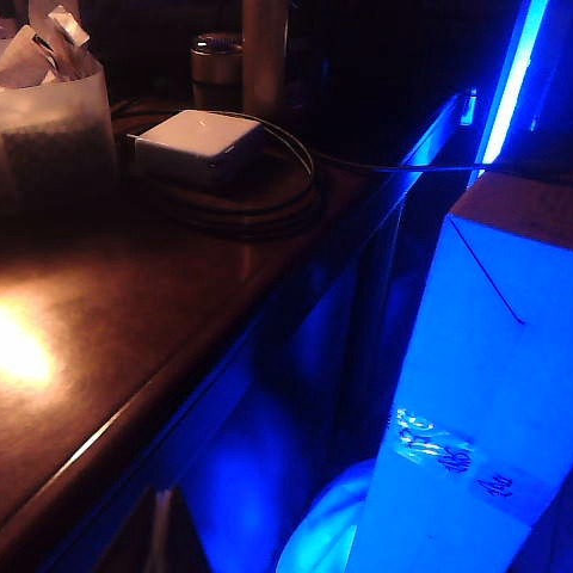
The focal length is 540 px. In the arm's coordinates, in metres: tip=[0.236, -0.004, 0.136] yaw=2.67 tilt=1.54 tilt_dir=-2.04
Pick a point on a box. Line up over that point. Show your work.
Box: pixel (486, 436)
Spot straight below the gripper: below the image
Error right in the image ~ 0.176 m
Error up in the image ~ 0.189 m
Image right, in the arm's axes = (cos(yaw), sin(yaw)) = (cos(2.67), sin(2.67)) = (-0.891, 0.454)
Image up, in the arm's axes = (-sin(yaw), cos(yaw)) = (-0.454, -0.891)
Move = error right * image right + error up * image up = 0.176 * (-0.891, 0.454) + 0.189 * (-0.454, -0.891) = (-0.243, -0.088) m
Goal = tip + move = (0.236, -0.004) + (-0.243, -0.088) = (-0.007, -0.092) m
Distance to move = sqrt((-0.243)**2 + (-0.088)**2) = 0.258 m
Lined up already (within 0.02 m)? 0.258 >= 0.02, so no
